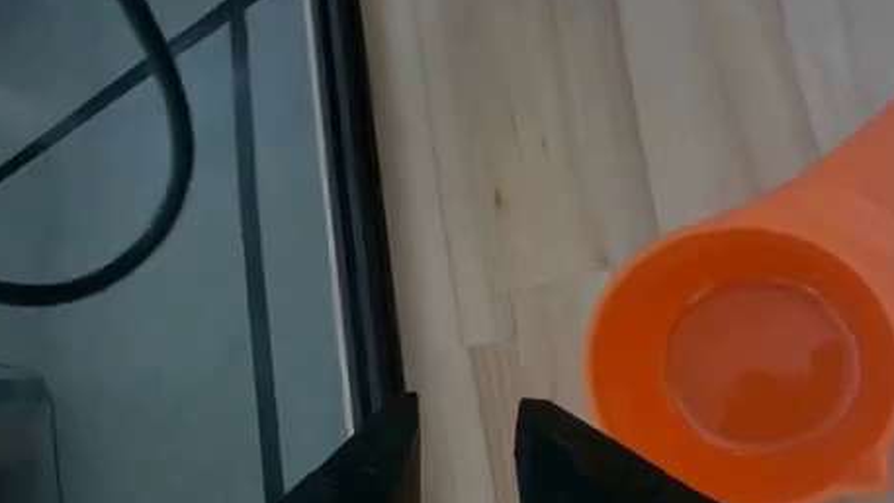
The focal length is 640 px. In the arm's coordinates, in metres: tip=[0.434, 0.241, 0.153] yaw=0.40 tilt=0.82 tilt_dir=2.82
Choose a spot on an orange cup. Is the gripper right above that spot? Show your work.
Orange cup: pixel (769, 359)
Spot straight below the gripper: (720, 421)
Error right in the picture ≈ 0.018 m
Error up in the picture ≈ 0.022 m
Picture right, in the arm's axes = (cos(yaw), sin(yaw)) = (cos(0.40), sin(0.40)) = (0.921, 0.389)
Picture up, in the arm's axes = (-sin(yaw), cos(yaw)) = (-0.389, 0.921)
Move = error right × picture right + error up × picture up = 0.018 × (0.921, 0.389) + 0.022 × (-0.389, 0.921) = (0.008, 0.027) m
New position = tip + move = (0.434, 0.241) + (0.008, 0.027) = (0.442, 0.268) m
Length of the move = √(0.008² + 0.027²) = 0.028 m
Lined up (within 0.02 m)? 0.028 ≥ 0.02, so no
